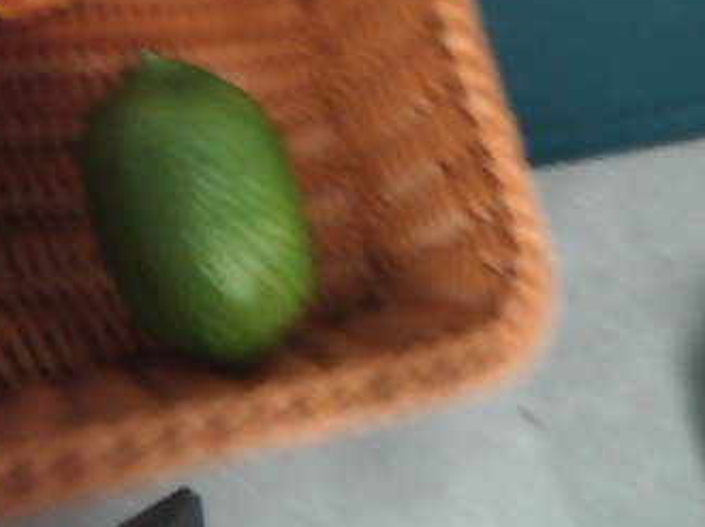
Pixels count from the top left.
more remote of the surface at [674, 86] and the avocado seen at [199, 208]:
The surface at [674, 86]
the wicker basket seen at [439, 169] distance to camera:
29 centimeters
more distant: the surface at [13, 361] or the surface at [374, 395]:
The surface at [13, 361]
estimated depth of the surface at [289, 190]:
27 centimeters
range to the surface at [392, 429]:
31 centimeters
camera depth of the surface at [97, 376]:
28 centimeters
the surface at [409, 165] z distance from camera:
30 centimeters
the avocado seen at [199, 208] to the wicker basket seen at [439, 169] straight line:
8 centimeters
